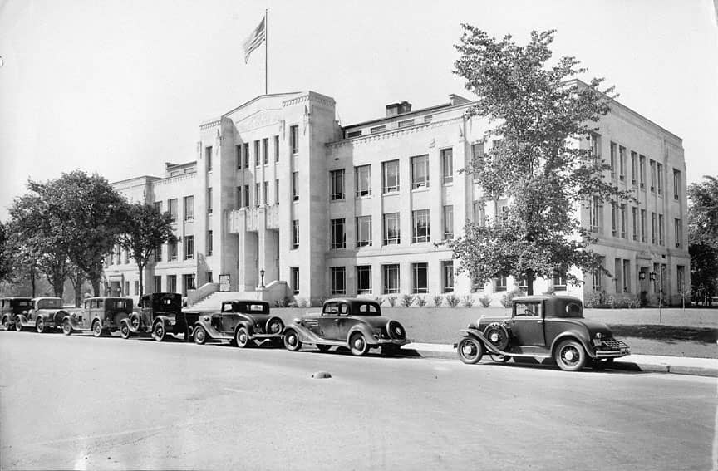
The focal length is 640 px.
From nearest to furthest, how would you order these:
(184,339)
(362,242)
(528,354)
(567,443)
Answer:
(567,443)
(528,354)
(184,339)
(362,242)

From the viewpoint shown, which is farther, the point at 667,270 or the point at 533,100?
the point at 667,270

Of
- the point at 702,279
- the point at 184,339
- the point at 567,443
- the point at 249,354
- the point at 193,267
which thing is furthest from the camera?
the point at 193,267

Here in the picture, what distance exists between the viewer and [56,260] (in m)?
34.0

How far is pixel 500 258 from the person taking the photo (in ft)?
68.7

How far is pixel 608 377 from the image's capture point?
13.6 meters

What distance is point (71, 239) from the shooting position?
3388 cm

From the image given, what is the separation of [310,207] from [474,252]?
78.3 feet

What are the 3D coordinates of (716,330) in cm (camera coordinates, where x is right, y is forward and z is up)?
(1129, 2006, -299)

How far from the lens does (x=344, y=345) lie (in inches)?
797

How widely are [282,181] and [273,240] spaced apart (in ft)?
14.9

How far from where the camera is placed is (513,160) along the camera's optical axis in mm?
20688

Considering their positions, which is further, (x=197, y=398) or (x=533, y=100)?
(x=533, y=100)

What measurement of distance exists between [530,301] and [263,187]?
113ft

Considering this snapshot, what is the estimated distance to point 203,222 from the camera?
169 feet

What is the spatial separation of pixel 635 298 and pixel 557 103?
16.7m

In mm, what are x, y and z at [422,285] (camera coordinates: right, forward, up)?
(3988, 39875, -3128)

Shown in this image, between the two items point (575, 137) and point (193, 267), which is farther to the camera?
point (193, 267)

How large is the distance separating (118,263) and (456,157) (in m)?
32.5

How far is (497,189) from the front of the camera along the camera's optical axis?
2162 cm

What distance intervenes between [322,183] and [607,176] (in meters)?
19.7

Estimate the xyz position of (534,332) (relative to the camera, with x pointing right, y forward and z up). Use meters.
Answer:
(4.35, 15.73, -2.41)

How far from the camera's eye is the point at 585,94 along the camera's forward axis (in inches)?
794
